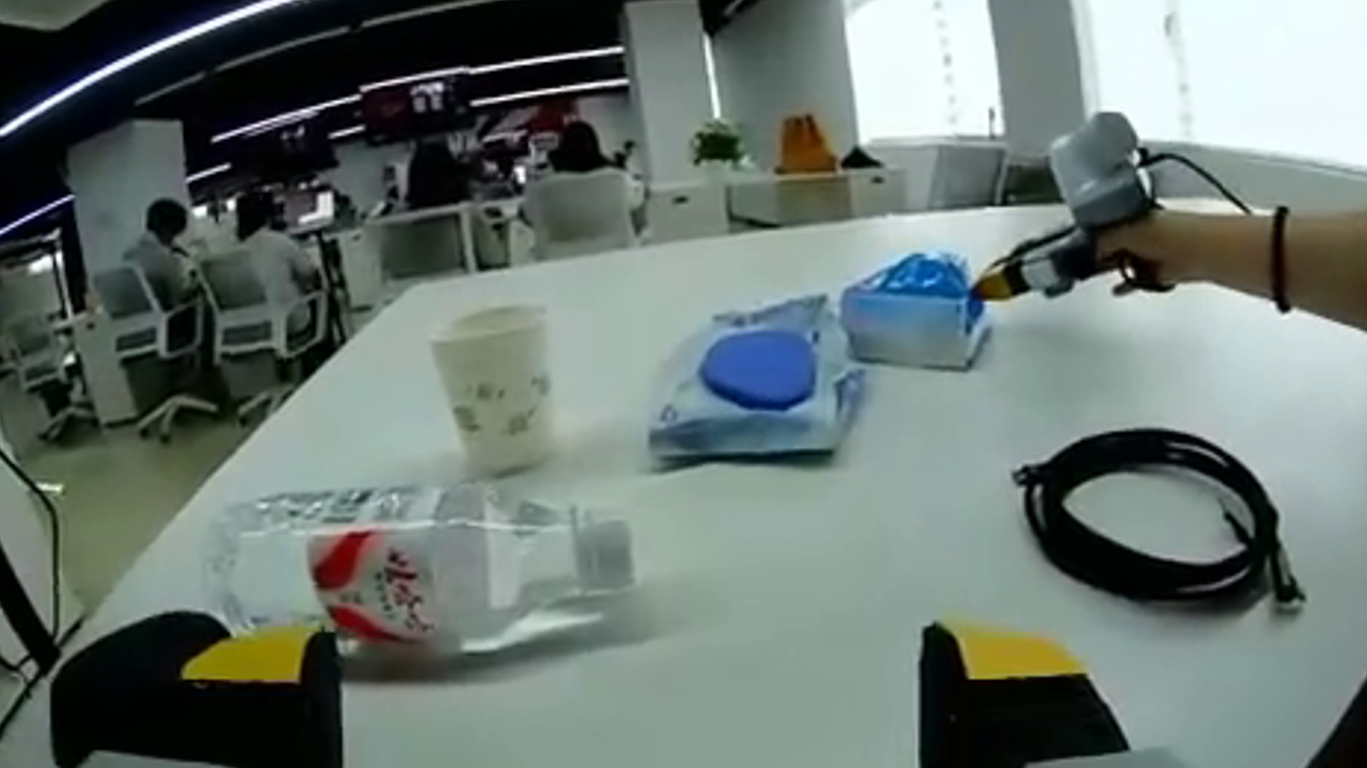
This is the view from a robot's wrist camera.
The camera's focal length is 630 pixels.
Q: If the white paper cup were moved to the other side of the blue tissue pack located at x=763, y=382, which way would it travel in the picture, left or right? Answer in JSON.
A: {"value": "right"}
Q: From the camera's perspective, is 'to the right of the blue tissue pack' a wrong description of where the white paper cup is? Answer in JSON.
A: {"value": "yes"}
